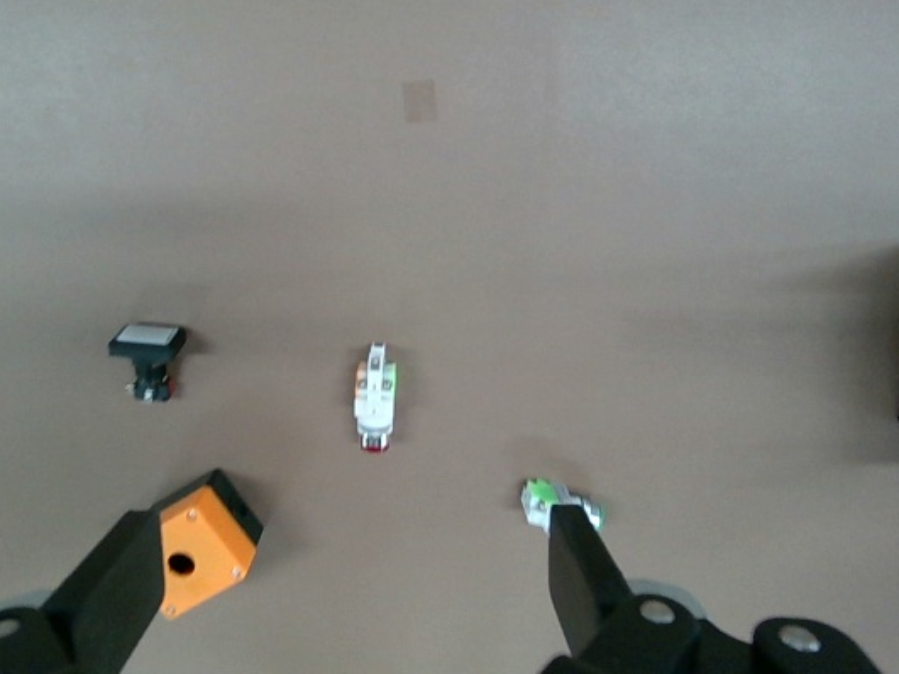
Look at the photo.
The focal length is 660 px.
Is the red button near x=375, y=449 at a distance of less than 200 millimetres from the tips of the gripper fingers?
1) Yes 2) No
2) No
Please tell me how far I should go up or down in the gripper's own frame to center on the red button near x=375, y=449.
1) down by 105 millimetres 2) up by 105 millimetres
1) down by 105 millimetres
